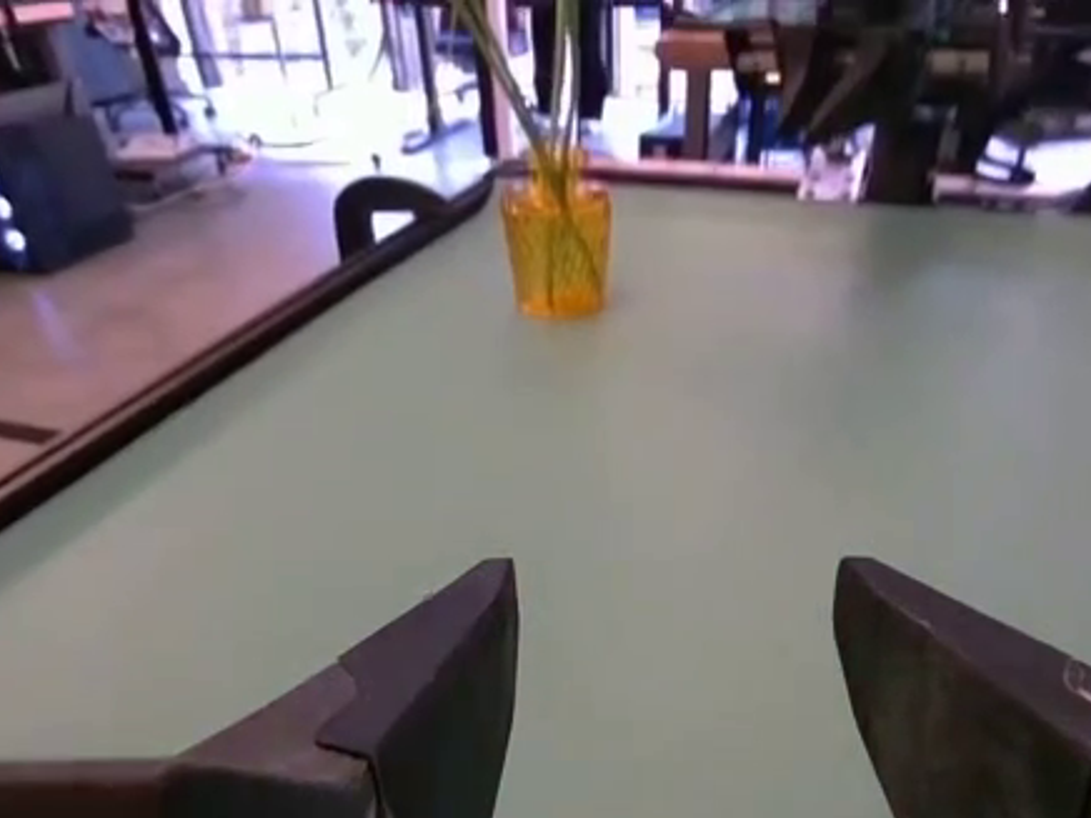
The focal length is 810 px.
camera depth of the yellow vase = 503 millimetres
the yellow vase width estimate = 66 millimetres
